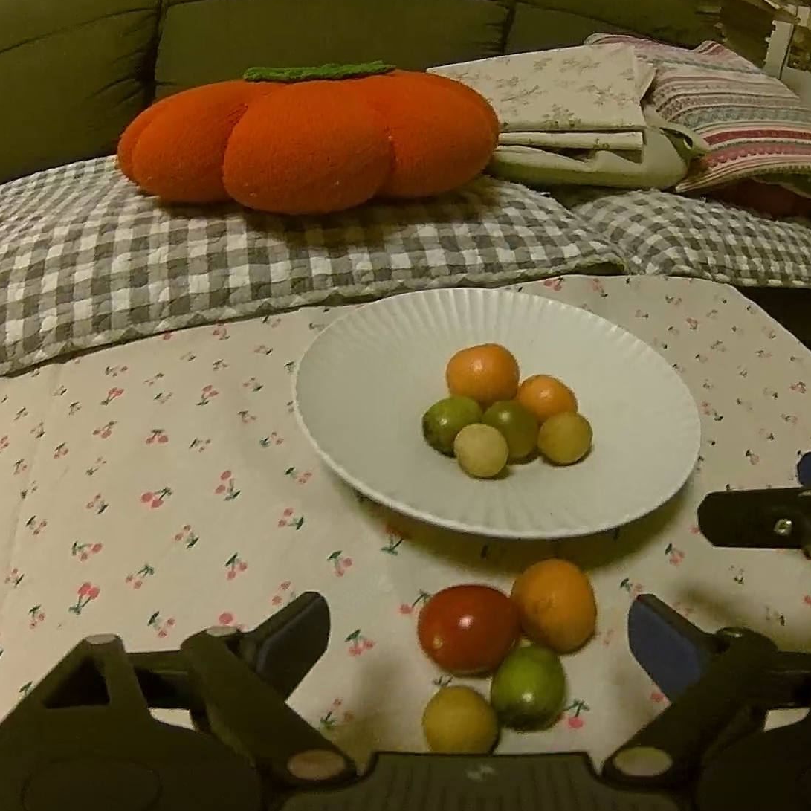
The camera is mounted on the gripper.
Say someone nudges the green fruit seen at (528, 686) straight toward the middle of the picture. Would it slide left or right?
left
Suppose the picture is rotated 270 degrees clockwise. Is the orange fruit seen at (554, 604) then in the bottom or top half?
top
